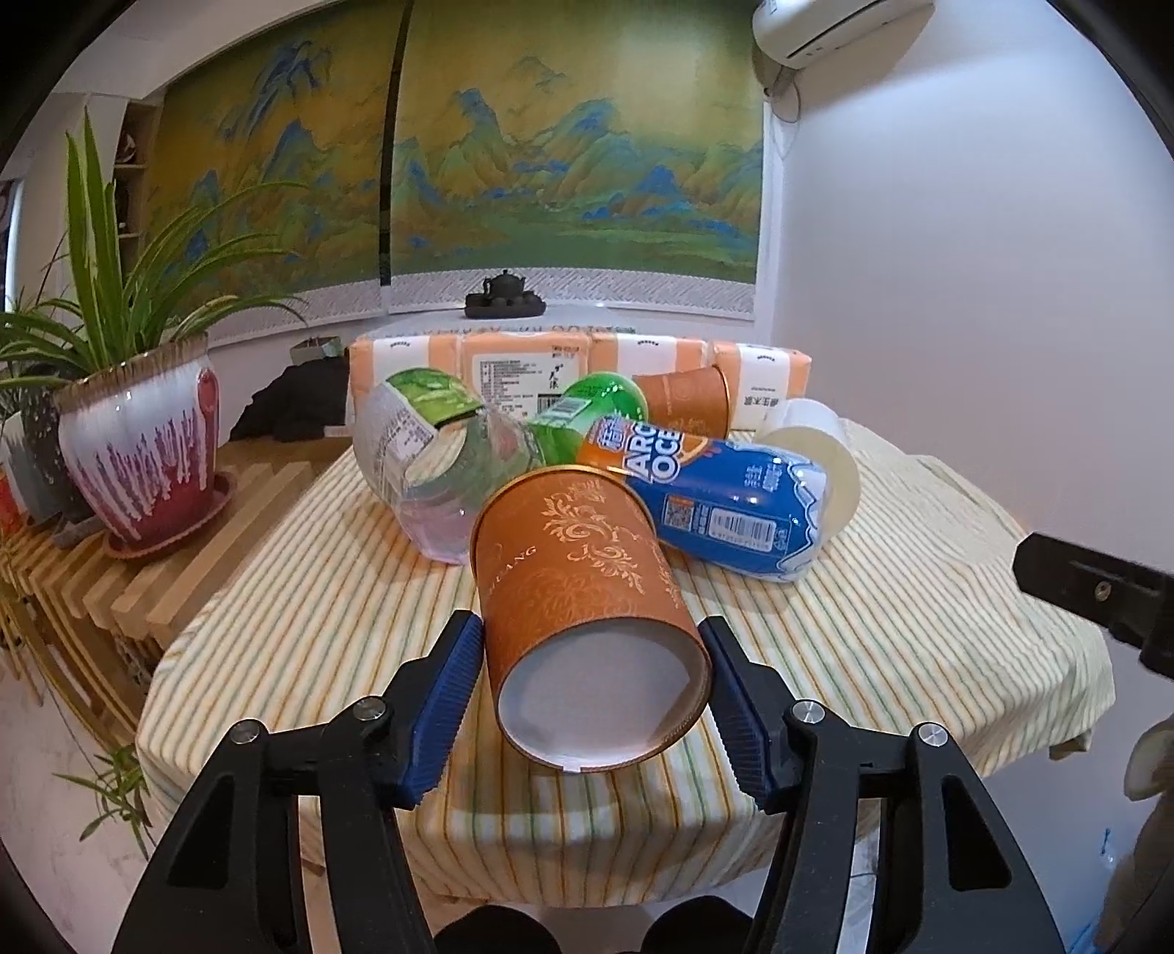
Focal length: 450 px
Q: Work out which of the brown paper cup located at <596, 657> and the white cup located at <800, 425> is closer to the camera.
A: The brown paper cup
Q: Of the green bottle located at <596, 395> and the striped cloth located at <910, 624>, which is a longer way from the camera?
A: The green bottle
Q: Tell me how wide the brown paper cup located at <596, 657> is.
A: ~4.9 cm
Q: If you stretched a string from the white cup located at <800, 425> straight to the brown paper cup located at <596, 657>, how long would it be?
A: ~18.5 cm
